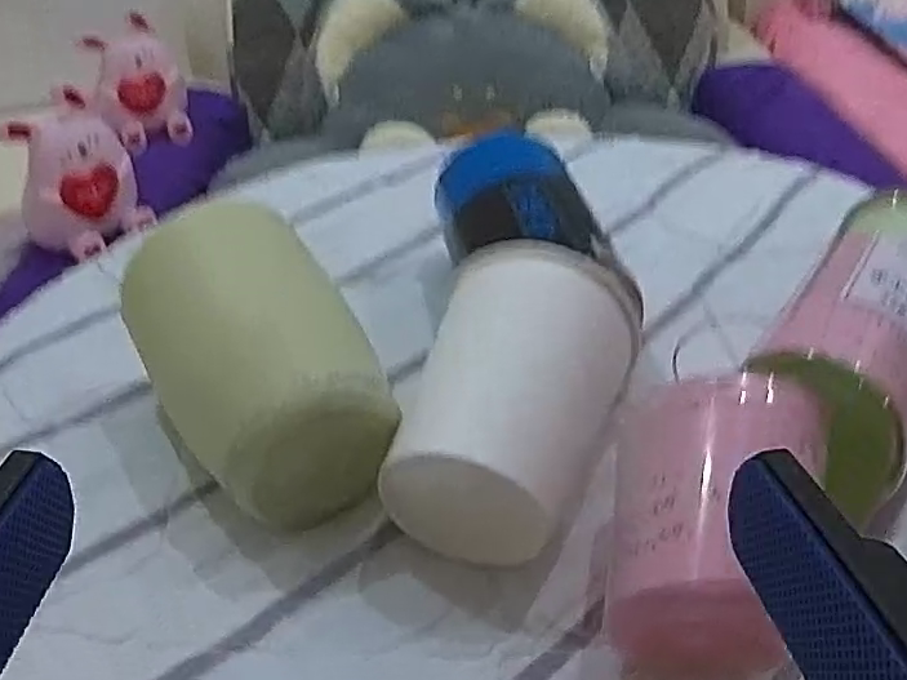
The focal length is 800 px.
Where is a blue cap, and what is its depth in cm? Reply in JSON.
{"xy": [487, 165], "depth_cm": 33.6}
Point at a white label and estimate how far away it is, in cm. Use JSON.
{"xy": [906, 267], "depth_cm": 23.6}
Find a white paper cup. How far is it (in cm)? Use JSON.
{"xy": [518, 410], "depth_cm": 21.8}
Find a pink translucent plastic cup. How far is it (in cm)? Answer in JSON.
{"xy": [685, 525], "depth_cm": 17.6}
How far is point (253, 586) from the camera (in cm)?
22.7
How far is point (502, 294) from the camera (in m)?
0.251
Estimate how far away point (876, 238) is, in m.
0.254
